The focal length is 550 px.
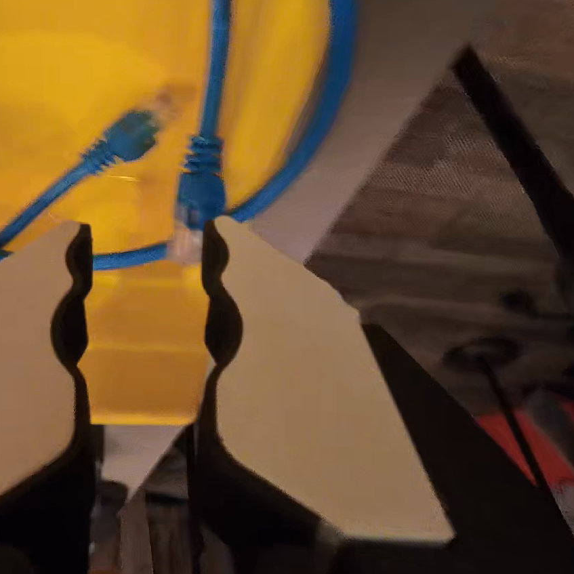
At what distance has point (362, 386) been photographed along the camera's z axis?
0.284 feet

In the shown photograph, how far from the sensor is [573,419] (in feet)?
7.115

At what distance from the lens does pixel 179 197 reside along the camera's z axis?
15.3 cm

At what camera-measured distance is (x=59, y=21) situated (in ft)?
0.512

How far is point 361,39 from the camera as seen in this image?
0.635 ft

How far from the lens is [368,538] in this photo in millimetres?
67

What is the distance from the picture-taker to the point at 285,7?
13.0 centimetres

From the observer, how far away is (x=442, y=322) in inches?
74.31
